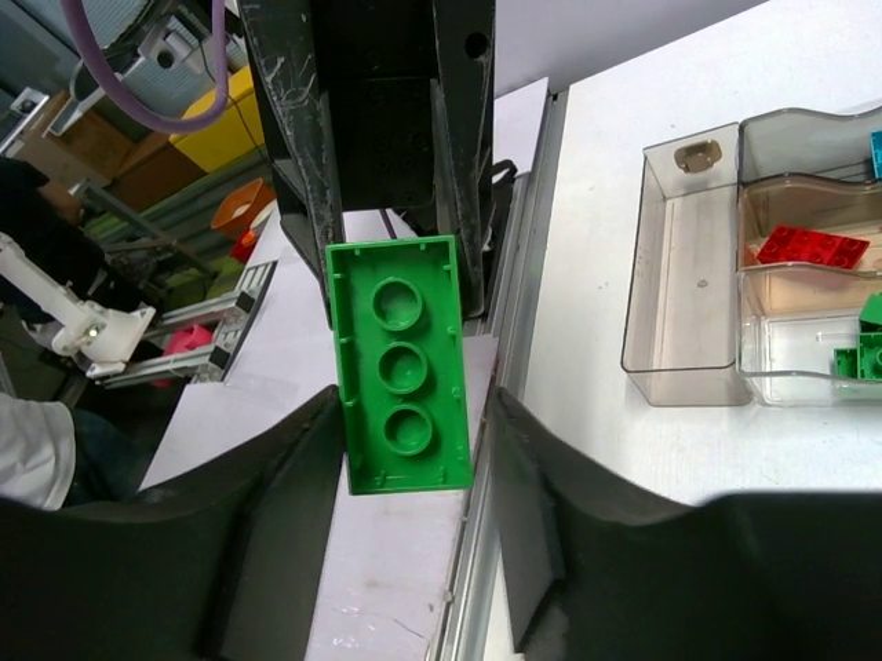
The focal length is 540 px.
[INFO] the red lego seen at 813,245 left-right offset from the fingertips (cm; positive means right): 28.0
[INFO] side shift to align with the smoky grey bin seen at 684,263 (cm; count right as positive): 22.0
[INFO] jaw tips to the red lego seen at 813,245 forward along the gripper's pointing direction (cm): 22.2
[INFO] tool tip to the green lego seen at 400,366 (cm): 1.5
